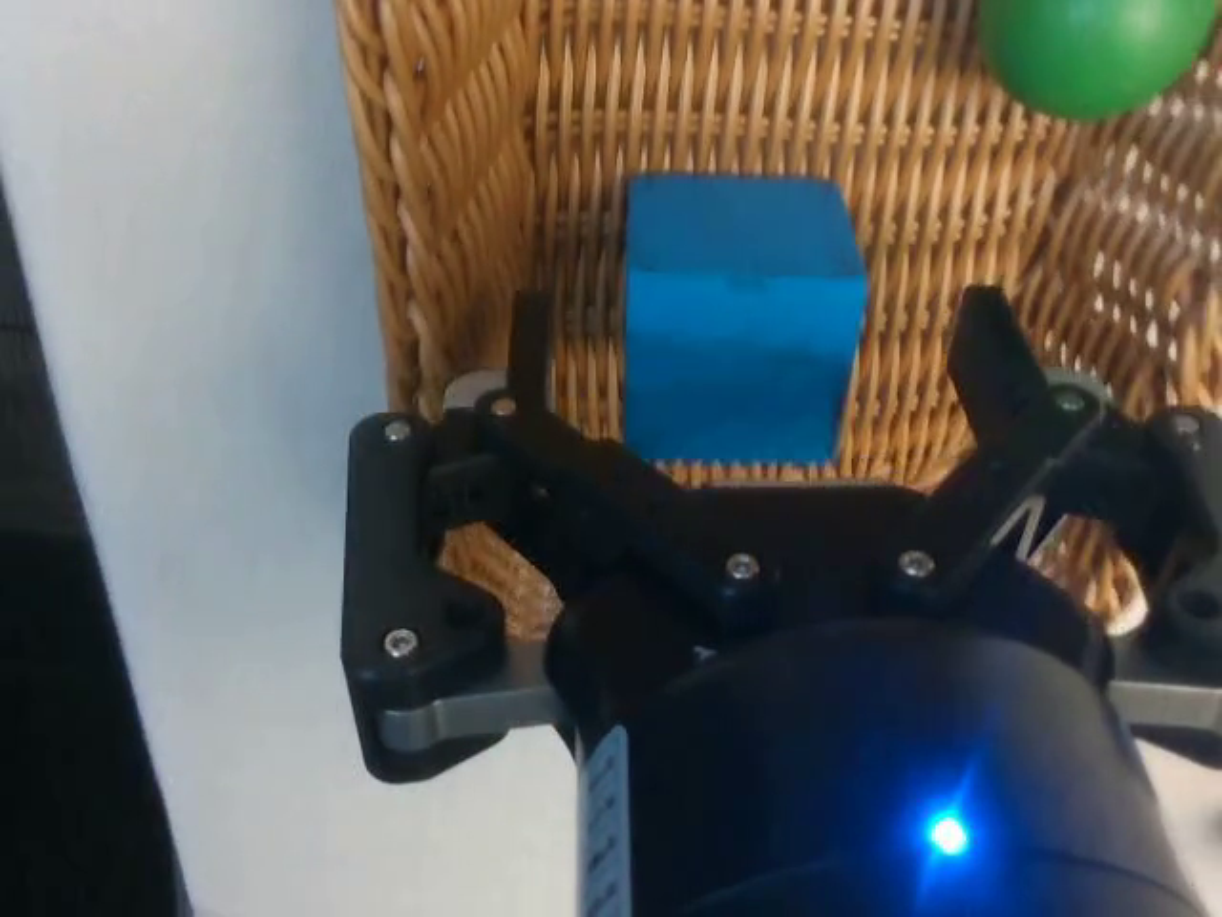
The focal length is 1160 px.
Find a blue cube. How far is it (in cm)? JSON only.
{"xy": [736, 316], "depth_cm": 23.7}
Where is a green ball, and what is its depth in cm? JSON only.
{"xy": [1091, 48], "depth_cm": 21.9}
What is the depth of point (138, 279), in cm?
31.6
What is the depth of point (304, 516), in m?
0.371
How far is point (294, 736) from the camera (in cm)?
44.4
